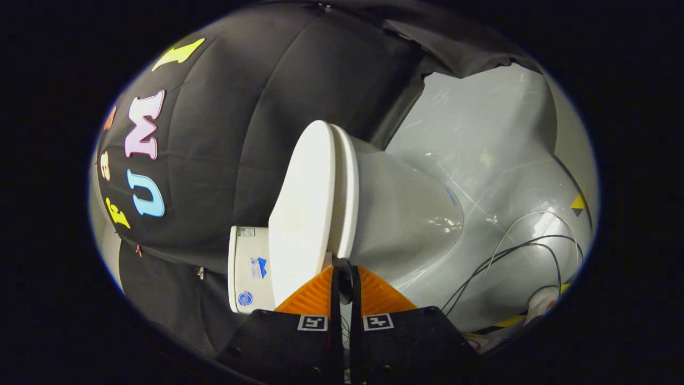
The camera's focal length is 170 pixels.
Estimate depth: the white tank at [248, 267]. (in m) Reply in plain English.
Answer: In this image, the depth of the white tank at [248, 267] is roughly 0.434 meters.
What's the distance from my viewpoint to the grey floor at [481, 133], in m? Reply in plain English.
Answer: In camera coordinates, the grey floor at [481, 133] has a depth of 0.419 meters.
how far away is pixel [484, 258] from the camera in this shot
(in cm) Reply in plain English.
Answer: In camera coordinates, pixel [484, 258] has a depth of 34.3 centimeters.
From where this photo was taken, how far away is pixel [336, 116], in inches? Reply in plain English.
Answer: The range from the camera to pixel [336, 116] is 25.3 inches.
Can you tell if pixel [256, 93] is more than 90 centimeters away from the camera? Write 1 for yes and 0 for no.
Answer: 0
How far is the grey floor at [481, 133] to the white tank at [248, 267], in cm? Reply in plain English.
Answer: Between the grey floor at [481, 133] and the white tank at [248, 267], the distance is 89.5 centimeters.
